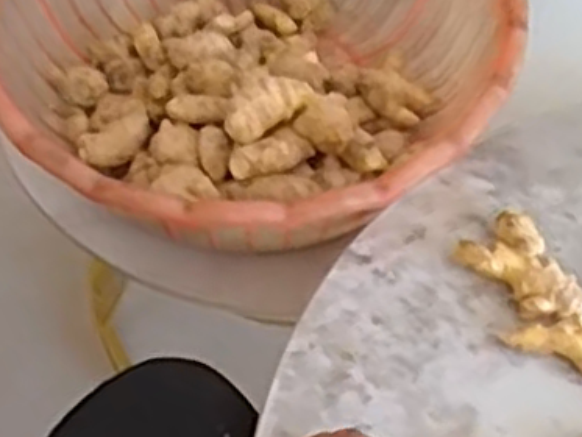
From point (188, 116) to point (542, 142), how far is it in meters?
0.230

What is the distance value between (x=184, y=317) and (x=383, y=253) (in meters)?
0.454

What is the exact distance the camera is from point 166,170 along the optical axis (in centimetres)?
62.1

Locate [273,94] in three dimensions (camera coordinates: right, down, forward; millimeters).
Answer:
(-11, -80, 634)

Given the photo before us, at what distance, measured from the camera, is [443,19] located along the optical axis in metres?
0.723

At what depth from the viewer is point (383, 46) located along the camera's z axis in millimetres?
766

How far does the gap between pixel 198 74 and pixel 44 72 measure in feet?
0.420

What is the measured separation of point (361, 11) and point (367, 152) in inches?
7.28

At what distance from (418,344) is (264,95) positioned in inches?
7.54

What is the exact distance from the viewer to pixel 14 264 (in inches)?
45.51

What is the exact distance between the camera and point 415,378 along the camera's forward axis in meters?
0.533

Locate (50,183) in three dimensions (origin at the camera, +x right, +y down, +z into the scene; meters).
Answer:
(-0.162, -0.024, 0.658)

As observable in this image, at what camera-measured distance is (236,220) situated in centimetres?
54.4

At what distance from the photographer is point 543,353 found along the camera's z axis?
538mm

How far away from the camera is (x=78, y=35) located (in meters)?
0.750

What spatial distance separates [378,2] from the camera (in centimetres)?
76.8

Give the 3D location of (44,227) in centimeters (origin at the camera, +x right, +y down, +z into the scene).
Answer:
(-29.0, 1.0, 115.0)
